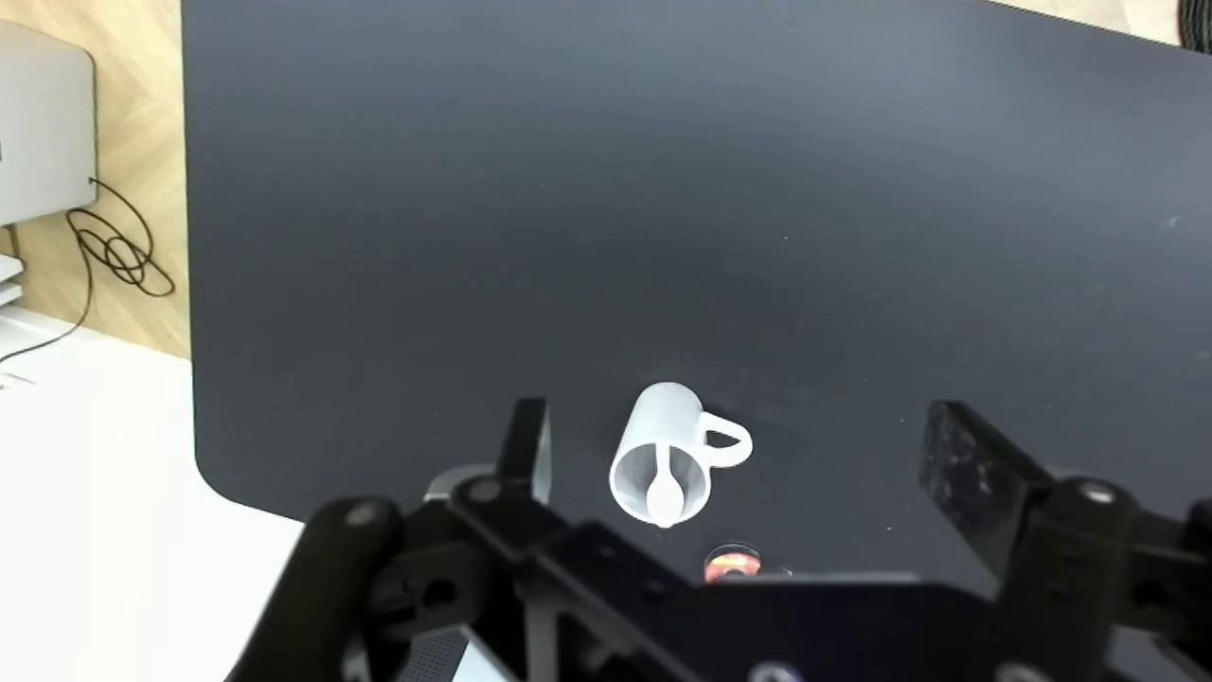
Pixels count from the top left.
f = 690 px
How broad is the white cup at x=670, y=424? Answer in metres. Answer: 0.089 metres
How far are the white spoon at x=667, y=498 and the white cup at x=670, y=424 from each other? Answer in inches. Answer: 2.6 inches
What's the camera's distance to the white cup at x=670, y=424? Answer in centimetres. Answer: 60.3 centimetres
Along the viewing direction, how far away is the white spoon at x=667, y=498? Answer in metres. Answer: 0.611 metres
